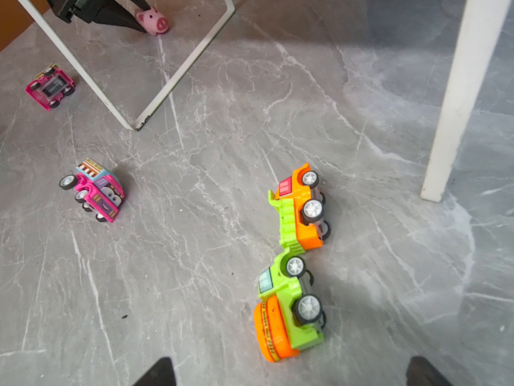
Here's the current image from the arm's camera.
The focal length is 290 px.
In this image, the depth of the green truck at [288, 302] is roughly 14.9 centimetres.
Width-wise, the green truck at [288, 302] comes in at 3.3 centimetres.
